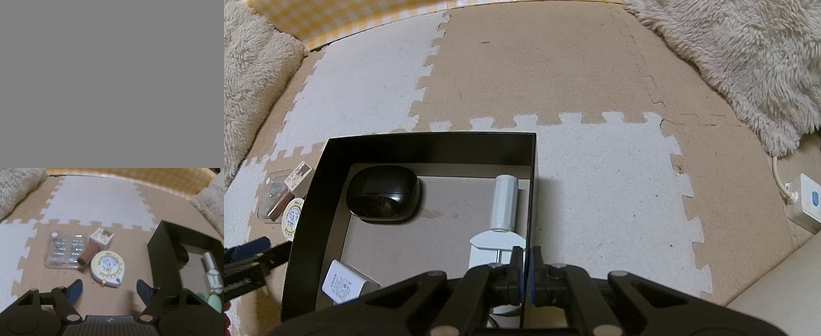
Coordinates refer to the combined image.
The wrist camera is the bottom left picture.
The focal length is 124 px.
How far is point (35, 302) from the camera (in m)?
0.073
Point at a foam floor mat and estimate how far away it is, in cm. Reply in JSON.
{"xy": [103, 205], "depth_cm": 30.5}
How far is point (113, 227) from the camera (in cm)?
26.2
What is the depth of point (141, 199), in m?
0.367
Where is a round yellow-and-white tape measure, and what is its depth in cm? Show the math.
Position in the image: (107, 268)
Edges: (90, 264), (124, 271)
Span in the image = √((124 − 90)² + (271 − 264)²) = 35 px
Physical span ≈ 5.1 cm
Depth = focal length × physical span / span in the image = 124 × 5.1 / 35 = 18.1 cm
